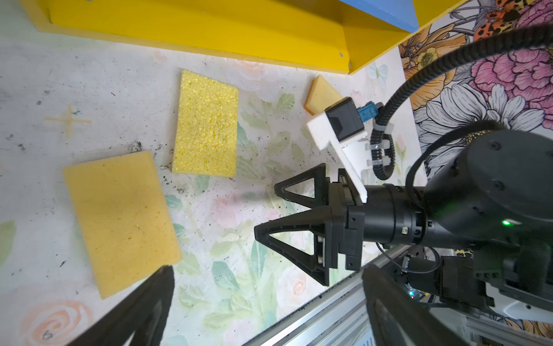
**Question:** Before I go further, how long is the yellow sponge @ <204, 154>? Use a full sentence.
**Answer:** The actual length of the yellow sponge @ <204, 154> is close to 120 mm.

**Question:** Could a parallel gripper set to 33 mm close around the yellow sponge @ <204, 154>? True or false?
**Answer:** False

